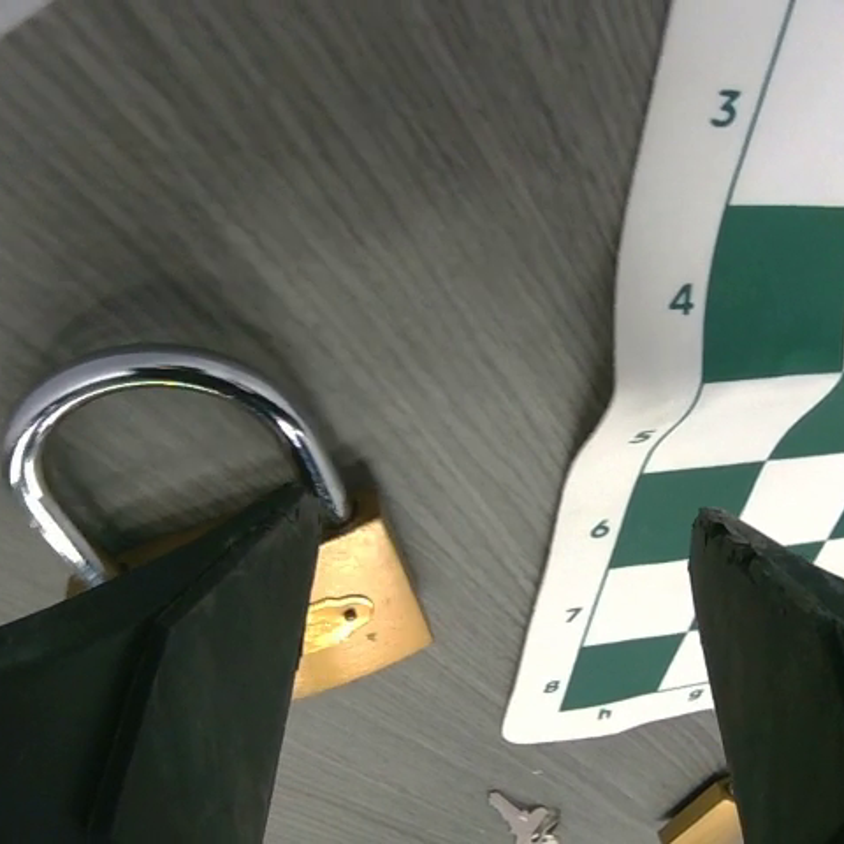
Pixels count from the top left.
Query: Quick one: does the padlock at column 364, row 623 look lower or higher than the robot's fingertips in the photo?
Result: lower
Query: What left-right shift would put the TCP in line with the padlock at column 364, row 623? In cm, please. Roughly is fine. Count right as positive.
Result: -3
